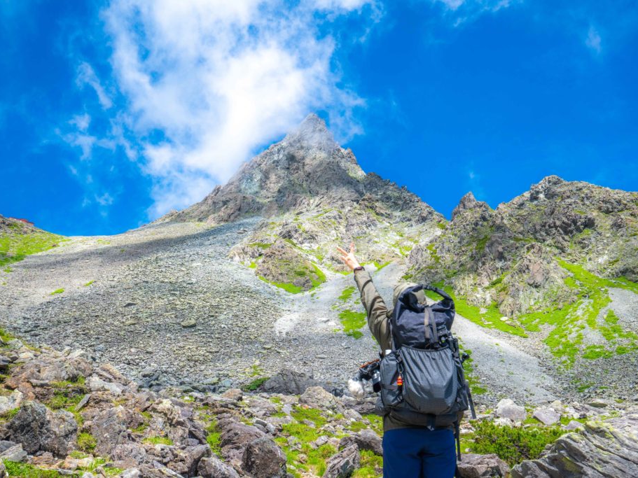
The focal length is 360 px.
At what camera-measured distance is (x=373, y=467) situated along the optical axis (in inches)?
496

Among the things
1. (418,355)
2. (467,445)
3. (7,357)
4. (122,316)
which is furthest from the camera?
(122,316)

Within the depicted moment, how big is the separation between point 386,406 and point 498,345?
183ft

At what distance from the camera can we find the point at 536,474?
8935 millimetres

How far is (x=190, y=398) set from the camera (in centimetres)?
2263

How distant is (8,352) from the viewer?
821 inches

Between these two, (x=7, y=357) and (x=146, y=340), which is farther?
(x=146, y=340)

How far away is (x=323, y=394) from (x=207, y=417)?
359 inches

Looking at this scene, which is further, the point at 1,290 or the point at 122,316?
the point at 1,290

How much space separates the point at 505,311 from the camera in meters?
69.0

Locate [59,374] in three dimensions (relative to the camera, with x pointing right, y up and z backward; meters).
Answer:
(-12.02, -6.31, -16.82)

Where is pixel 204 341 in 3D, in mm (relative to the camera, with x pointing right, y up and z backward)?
(-15905, -14318, -50134)

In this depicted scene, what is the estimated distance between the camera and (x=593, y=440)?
842 centimetres

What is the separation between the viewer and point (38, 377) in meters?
15.9

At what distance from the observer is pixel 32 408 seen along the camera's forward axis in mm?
10470

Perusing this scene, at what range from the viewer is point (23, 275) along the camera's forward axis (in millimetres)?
77756

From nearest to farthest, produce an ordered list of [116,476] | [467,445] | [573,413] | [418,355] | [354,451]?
[418,355], [116,476], [354,451], [467,445], [573,413]

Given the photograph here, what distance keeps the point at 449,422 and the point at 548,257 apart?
87.2m

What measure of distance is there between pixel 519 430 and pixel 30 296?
75514mm

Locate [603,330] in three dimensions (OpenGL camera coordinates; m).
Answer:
(40.81, -13.21, -51.26)

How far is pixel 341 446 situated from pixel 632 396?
33.5 metres

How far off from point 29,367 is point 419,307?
1949cm

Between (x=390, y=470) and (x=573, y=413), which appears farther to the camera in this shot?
(x=573, y=413)
